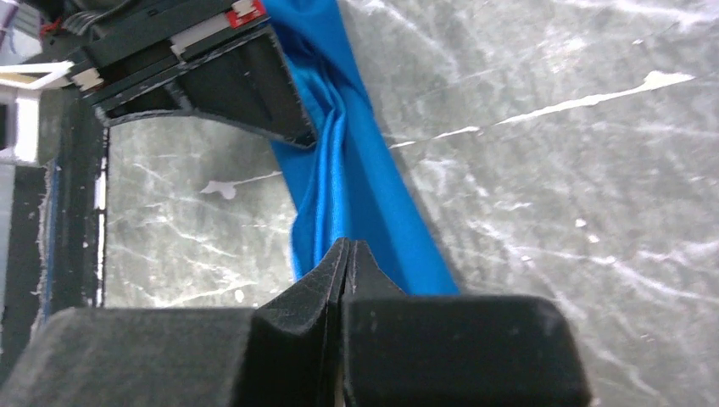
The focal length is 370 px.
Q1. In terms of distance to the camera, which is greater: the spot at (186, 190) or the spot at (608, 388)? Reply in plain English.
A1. The spot at (186, 190) sits farther back.

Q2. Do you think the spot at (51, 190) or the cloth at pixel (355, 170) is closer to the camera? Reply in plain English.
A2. Pretty sure it's the cloth at pixel (355, 170).

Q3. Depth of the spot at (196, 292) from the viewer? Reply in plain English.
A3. Its depth is about 28 cm.

